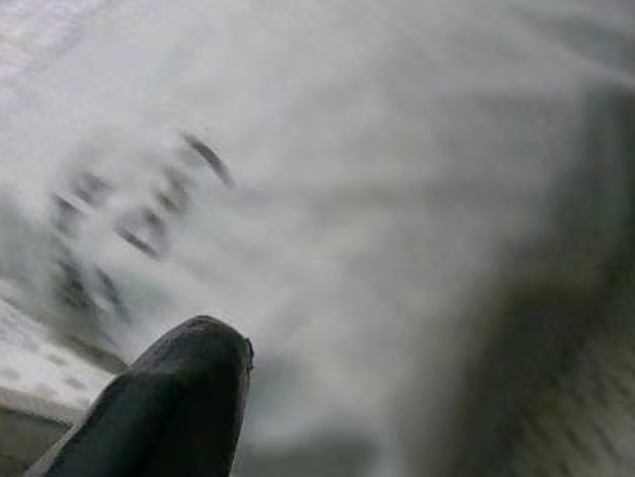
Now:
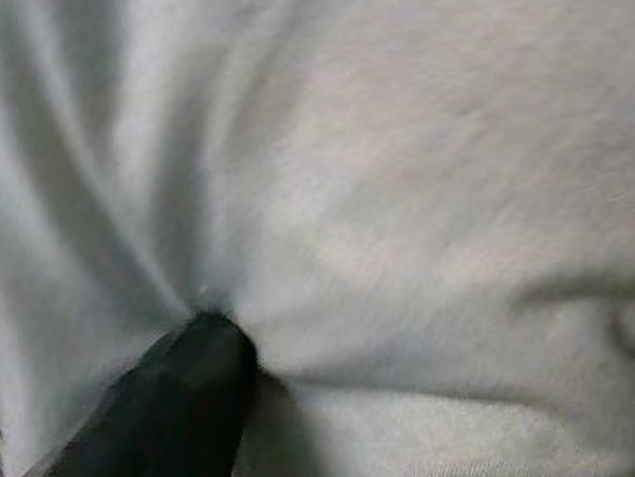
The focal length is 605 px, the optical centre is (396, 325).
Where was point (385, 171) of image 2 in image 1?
[308, 264]
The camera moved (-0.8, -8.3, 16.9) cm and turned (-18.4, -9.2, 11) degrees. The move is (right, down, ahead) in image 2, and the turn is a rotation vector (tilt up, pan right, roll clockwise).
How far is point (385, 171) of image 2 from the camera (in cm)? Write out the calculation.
Match in image 1: (308, 264)
Lens distortion: small
With the camera's turn undone = (308, 264) rotated by (18.4, 9.2, -11) degrees = (372, 67)
Parallax in y = 67 - 171 = -104 px
Pixels from centre = 67 - 325 = -258 px
Depth = (focal length * move down - pixels from centre * move ahead) / parallax = (605 * (-8.3) - (-258) * 16.9) / (-104) = (-5021.5 - (-4360.2)) / (-104) = -661.3 / (-104) = 6.4 cm
